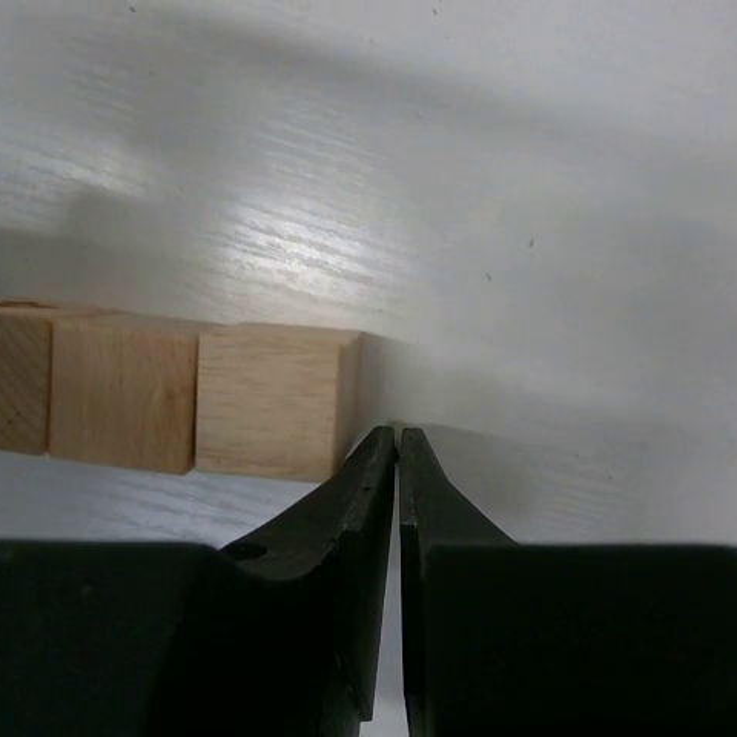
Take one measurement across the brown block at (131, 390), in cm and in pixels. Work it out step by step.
Real span ≈ 3.0 cm
Opposite edges: (53, 381), (193, 398)
Span in the image = √((193 − 53)² + (398 − 381)²) = 141 px
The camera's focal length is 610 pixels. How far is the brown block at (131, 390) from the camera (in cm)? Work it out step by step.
Depth = focal length × real span ÷ span in the image = 610 × 3.0 ÷ 141 = 13.0 cm
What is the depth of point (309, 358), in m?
0.120
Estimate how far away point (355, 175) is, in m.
0.143
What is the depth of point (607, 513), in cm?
15.2
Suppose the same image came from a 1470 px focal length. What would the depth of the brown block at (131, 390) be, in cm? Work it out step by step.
Depth = focal length × real span ÷ span in the image = 1470 × 3.0 ÷ 141 = 31.3 cm
